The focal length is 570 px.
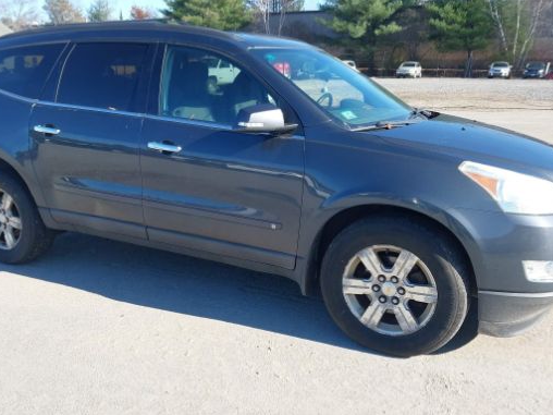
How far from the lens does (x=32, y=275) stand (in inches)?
178

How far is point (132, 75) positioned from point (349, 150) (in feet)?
5.68

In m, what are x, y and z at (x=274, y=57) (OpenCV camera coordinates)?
(-0.01, -1.01, 3.86)

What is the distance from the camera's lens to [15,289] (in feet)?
13.9

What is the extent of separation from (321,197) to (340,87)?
109cm

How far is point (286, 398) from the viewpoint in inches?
116

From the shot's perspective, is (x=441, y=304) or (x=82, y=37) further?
(x=82, y=37)

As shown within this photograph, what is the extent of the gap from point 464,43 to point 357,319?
5801 centimetres

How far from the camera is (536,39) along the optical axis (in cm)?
5734

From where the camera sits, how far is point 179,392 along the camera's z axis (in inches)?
117

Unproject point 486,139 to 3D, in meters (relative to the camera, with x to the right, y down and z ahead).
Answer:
(1.28, -0.41, 3.53)

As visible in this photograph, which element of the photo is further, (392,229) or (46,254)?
(46,254)

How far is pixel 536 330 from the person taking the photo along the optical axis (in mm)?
3604

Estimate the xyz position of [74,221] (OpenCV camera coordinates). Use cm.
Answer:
(-154, 11, 434)

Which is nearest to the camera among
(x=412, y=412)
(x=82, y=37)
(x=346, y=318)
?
(x=412, y=412)

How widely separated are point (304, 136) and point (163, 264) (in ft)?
6.43

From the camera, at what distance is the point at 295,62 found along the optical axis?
4013 millimetres

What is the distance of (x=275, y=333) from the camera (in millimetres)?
3613

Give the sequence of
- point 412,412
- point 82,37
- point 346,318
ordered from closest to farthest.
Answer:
point 412,412 < point 346,318 < point 82,37

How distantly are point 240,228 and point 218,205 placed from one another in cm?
21

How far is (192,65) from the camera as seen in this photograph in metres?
3.86

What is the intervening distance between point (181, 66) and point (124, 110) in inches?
19.9
